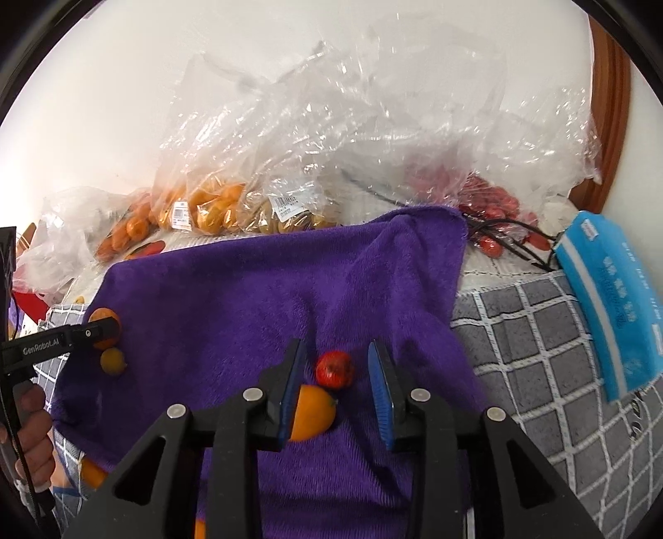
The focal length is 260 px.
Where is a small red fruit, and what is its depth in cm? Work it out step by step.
Pixel: (335, 369)
Endpoints: (315, 370), (354, 370)
Size in pixels = 354 − 315 = 39 px
Real size ≈ 2.3 cm
Depth = focal length × real size / size in pixels = 260 × 2.3 / 39 = 15.3 cm
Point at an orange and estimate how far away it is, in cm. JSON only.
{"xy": [316, 406], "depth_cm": 12.0}
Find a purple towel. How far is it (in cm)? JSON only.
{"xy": [208, 315], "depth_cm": 20.0}
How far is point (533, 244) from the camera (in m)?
0.204
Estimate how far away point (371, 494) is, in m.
0.100
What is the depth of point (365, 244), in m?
0.196
